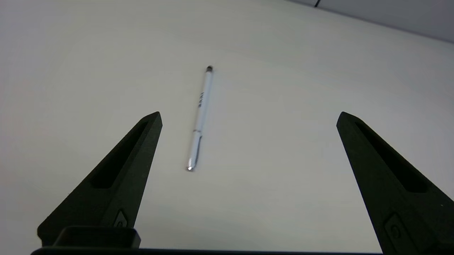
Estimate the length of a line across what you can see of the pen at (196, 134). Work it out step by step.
Real size ≈ 16.8 cm
Edges: (190, 171), (209, 66)
Size in pixels = √((209 − 190)² + (171 − 66)²) = 107 px
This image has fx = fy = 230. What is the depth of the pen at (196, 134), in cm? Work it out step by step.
Depth = focal length × real size ÷ size in pixels = 230 × 16.8 ÷ 107 = 36.1 cm
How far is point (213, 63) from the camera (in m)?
0.38
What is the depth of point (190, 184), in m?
0.31
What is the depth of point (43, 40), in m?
0.38
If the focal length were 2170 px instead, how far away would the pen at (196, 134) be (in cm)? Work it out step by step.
Depth = focal length × real size ÷ size in pixels = 2170 × 16.8 ÷ 107 = 340.7 cm
